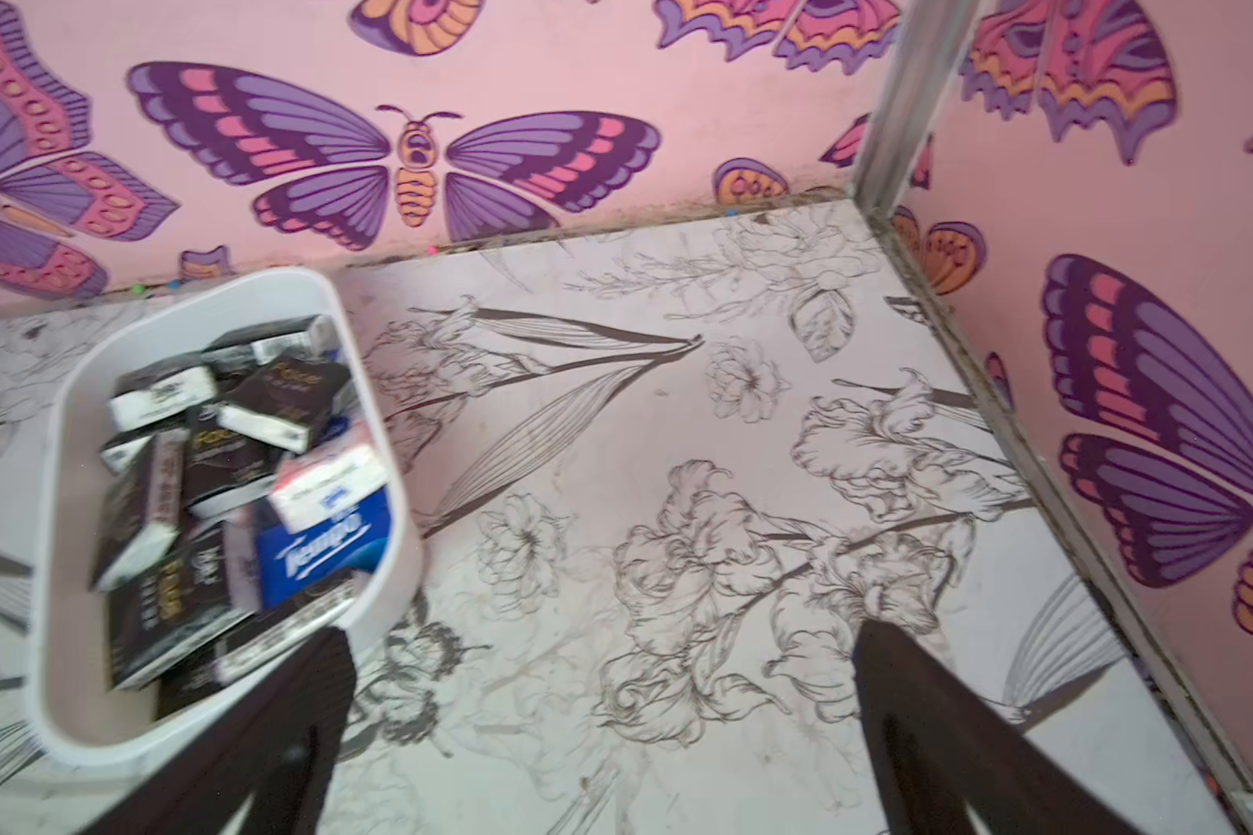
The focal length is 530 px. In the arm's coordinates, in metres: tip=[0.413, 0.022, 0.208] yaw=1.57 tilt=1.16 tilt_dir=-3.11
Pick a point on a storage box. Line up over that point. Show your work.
Storage box: pixel (58, 463)
Spot straight below the gripper: (630, 759)
Error right in the image: about -0.305 m
Error up in the image: about 0.114 m
Image right, in the arm's axes = (cos(yaw), sin(yaw)) = (cos(1.57), sin(1.57)) = (0.001, 1.000)
Image up, in the arm's axes = (-sin(yaw), cos(yaw)) = (-1.000, 0.001)
Move = error right * image right + error up * image up = -0.305 * (0.001, 1.000) + 0.114 * (-1.000, 0.001) = (-0.114, -0.305) m
Target = tip + move = (0.413, 0.022) + (-0.114, -0.305) = (0.299, -0.283) m
Distance to move = sqrt((-0.114)^2 + (-0.305)^2) = 0.326 m
Already lined up (within 0.02 m)? 0.326 >= 0.02, so no
